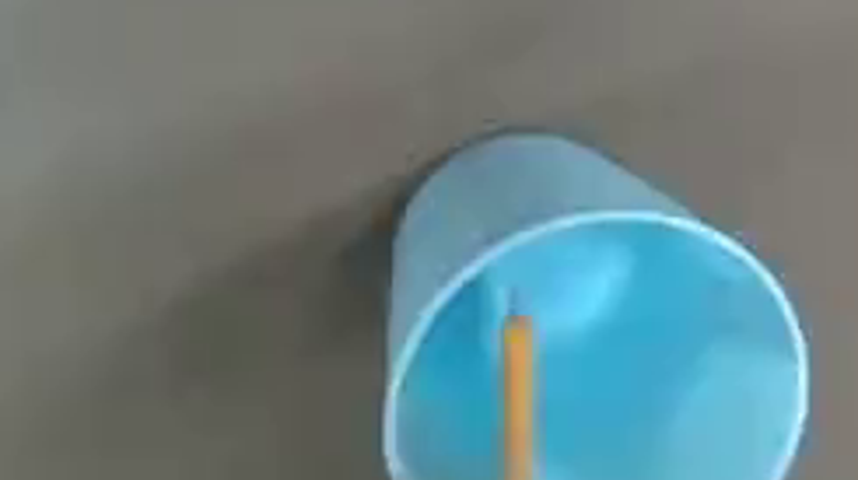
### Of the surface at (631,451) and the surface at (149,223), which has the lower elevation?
the surface at (149,223)

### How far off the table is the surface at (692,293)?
3.5 centimeters

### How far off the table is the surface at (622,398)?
3.1 centimeters

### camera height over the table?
29.0 centimeters

